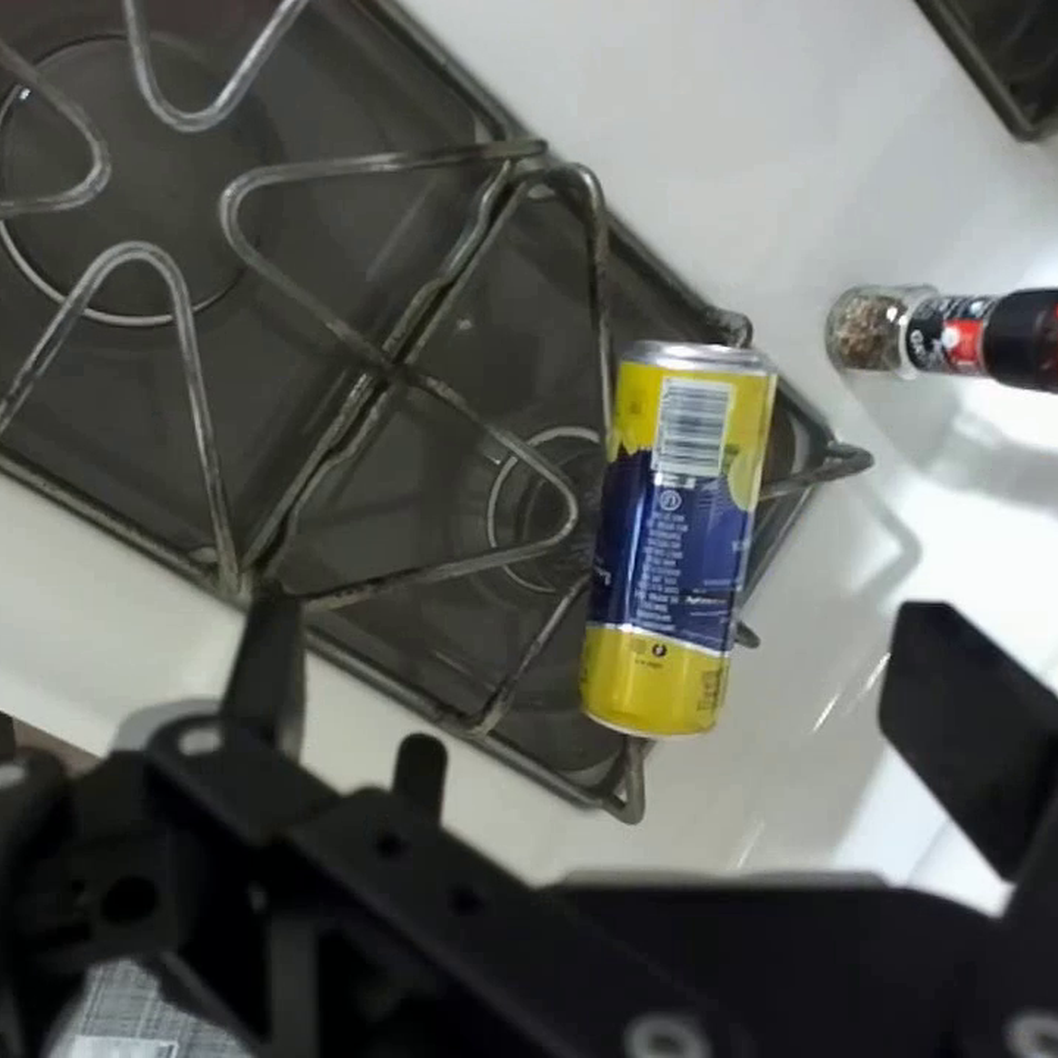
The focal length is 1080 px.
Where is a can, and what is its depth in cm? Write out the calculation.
Location: (692, 413)
Opposite edges: (643, 734), (702, 345)
Size in the image = sqrt((702 - 643)^2 + (734 - 345)^2) = 393 px
Physical size ≈ 14.5 cm
Distance = focal length * physical size / size in the image = 1080 * 14.5 / 393 = 39.8 cm
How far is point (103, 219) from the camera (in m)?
0.378
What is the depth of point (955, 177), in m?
0.514
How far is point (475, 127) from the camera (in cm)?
42.4
